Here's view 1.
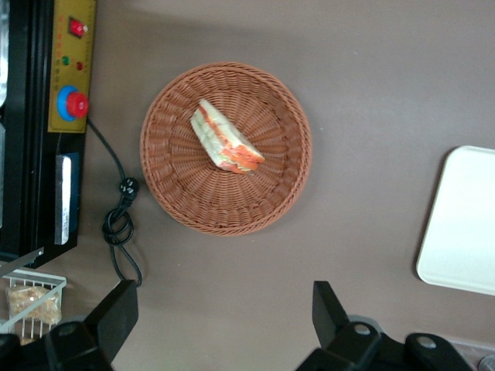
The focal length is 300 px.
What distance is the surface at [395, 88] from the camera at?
524 millimetres
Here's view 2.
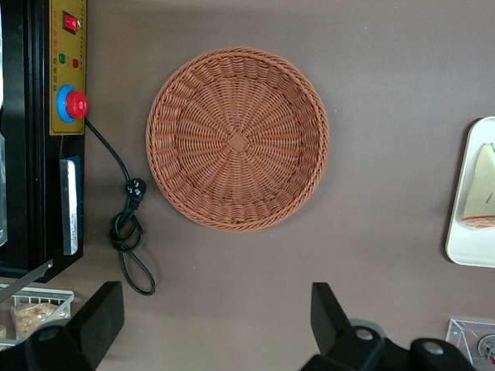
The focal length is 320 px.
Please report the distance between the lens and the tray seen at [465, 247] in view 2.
585 millimetres
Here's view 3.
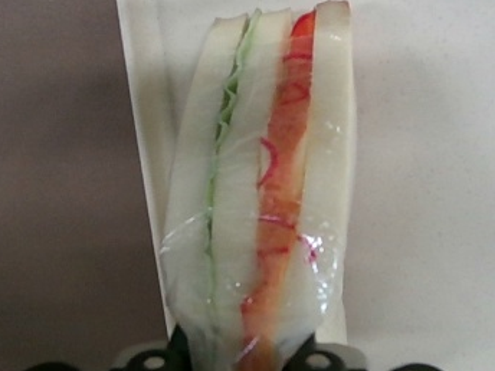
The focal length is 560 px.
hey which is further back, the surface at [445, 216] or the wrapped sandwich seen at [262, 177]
the surface at [445, 216]
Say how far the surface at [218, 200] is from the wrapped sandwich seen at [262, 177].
12 millimetres
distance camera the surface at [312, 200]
133 millimetres
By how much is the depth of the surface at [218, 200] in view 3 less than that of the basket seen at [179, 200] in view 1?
413 millimetres
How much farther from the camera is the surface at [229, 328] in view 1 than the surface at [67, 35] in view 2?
143 millimetres
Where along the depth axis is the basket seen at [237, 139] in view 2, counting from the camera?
550 millimetres
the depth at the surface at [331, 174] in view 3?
137 millimetres
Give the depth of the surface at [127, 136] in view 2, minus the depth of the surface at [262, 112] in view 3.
423 millimetres
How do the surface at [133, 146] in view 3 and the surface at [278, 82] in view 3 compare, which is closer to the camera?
the surface at [278, 82] in view 3
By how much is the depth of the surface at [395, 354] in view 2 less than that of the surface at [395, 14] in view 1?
403 millimetres
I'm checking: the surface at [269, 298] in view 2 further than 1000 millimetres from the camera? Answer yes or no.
no
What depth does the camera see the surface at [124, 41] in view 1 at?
541 millimetres
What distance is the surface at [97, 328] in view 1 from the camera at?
111 millimetres
